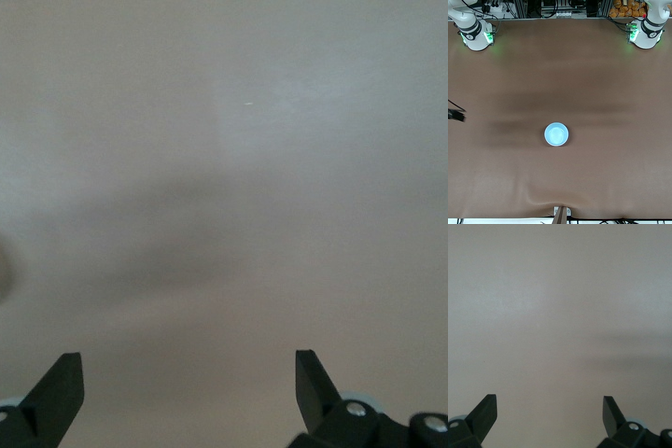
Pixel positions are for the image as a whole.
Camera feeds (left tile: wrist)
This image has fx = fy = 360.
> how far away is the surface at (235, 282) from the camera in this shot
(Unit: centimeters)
Around 48.4 centimeters.
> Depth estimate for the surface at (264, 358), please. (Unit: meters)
Around 0.504 meters.
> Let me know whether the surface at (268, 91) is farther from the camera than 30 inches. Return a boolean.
False
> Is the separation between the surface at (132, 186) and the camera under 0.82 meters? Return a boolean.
True
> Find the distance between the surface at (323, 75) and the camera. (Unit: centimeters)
Around 42.5 centimeters.
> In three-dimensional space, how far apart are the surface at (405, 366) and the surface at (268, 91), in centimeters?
Around 40.6 centimeters.
